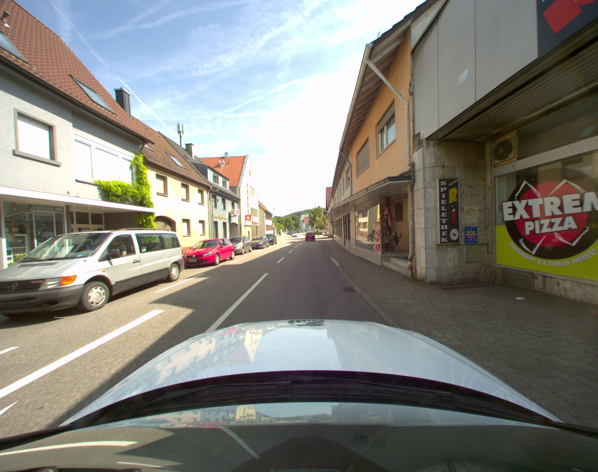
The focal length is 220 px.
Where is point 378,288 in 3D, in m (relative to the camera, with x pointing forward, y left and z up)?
(5.70, -1.91, -1.36)

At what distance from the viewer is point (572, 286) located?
3820 millimetres

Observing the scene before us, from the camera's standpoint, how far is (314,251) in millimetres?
18965

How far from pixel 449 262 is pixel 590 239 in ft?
9.04

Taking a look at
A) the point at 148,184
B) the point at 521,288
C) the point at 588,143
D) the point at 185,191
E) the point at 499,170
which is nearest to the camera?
the point at 588,143

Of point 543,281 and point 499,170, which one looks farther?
point 499,170

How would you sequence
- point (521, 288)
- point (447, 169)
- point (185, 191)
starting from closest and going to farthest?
point (521, 288), point (447, 169), point (185, 191)

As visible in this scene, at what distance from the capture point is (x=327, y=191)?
171 feet

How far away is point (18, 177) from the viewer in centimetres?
720

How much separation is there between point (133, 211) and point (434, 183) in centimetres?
1421

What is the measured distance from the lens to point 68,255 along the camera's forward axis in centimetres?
499

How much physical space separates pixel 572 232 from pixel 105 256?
9.36 metres

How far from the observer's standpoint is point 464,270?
611 cm

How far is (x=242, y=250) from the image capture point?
1834cm

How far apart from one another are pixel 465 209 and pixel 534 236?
1.81 m

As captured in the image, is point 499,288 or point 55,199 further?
point 55,199

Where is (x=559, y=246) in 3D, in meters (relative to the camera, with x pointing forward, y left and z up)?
(4.01, -4.60, -0.22)

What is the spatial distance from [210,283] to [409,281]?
231 inches

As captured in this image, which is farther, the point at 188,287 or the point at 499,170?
the point at 188,287

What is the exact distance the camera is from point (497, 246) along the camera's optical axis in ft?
17.4

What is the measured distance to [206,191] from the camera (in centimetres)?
2060

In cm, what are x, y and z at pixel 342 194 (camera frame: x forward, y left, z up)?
(2056, -358, 367)

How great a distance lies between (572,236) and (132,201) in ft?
52.5
